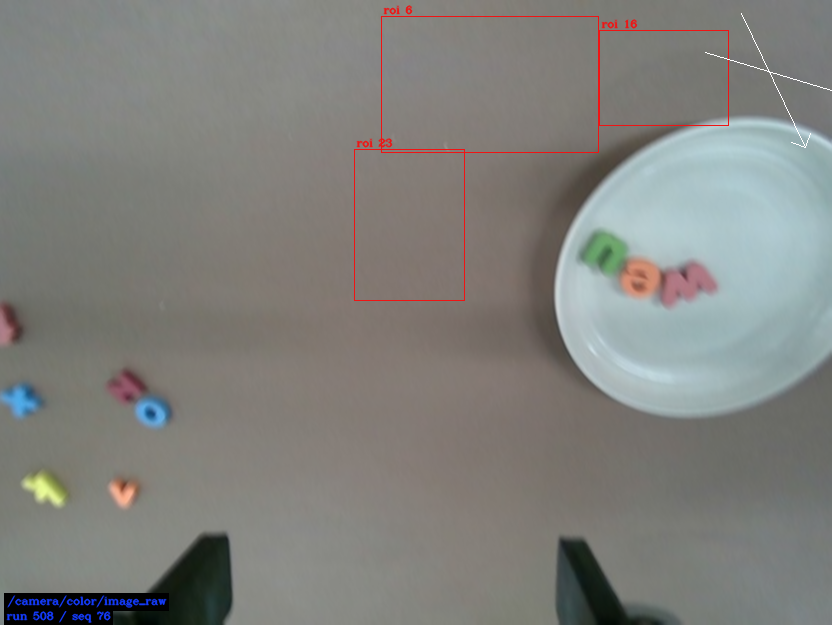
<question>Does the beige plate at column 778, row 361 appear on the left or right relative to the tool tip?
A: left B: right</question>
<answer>B</answer>
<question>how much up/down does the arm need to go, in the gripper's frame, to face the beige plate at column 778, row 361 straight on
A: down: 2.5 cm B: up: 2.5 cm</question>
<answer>B</answer>
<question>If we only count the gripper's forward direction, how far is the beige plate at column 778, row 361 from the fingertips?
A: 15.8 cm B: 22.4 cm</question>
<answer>B</answer>
